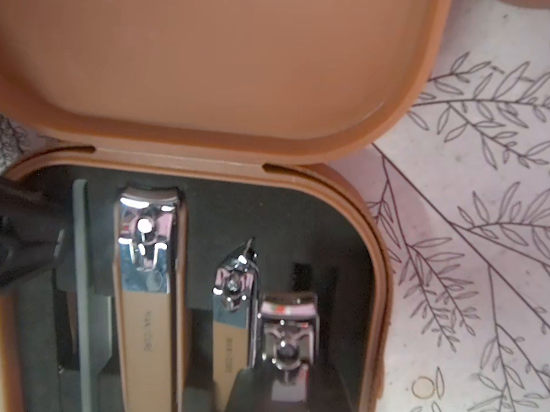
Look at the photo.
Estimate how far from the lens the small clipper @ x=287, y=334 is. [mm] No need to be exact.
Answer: 98
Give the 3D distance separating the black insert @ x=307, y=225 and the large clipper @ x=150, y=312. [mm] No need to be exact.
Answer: 48
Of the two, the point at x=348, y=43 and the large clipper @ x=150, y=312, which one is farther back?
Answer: large clipper @ x=150, y=312
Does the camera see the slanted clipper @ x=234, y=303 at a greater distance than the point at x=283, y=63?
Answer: Yes
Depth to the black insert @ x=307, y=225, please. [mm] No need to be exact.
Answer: 106
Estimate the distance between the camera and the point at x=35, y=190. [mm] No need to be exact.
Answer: 106
